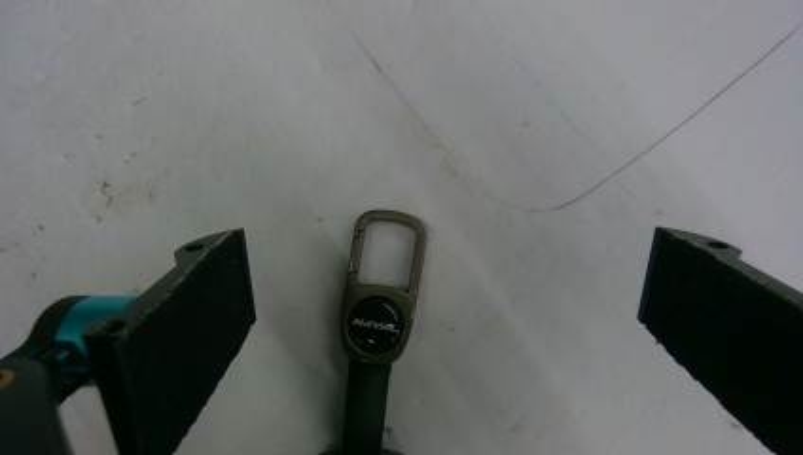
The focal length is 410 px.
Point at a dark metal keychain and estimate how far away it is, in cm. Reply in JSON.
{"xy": [377, 306], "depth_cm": 11.4}
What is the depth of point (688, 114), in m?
0.13
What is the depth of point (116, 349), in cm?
5.2
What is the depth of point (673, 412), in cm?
12.3
